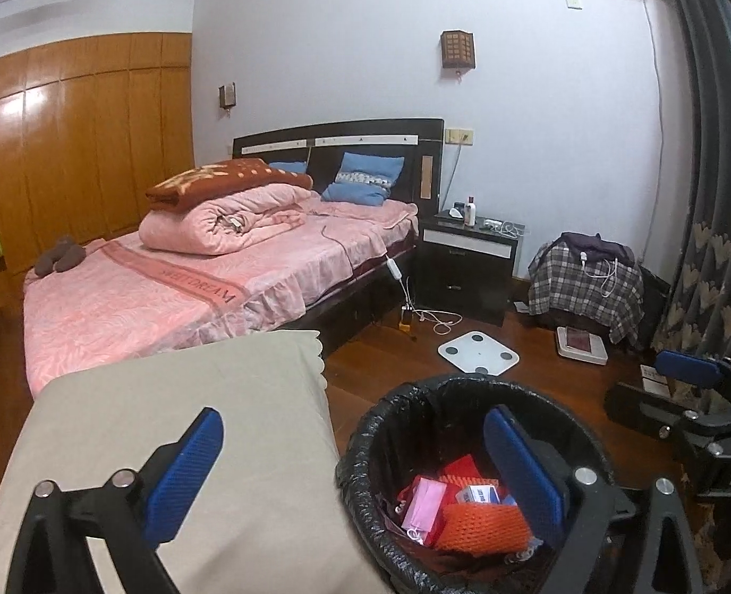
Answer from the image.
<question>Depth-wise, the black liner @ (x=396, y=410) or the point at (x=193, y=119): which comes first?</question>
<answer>The black liner @ (x=396, y=410)</answer>
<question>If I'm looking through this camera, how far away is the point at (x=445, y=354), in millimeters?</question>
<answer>1341mm</answer>
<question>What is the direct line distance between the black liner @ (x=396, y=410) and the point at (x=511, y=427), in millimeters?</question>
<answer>308mm</answer>
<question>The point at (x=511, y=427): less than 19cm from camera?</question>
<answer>Yes</answer>
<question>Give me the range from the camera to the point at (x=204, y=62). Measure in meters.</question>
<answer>2.438m</answer>
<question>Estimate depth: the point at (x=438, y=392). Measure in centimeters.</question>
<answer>42.5cm</answer>
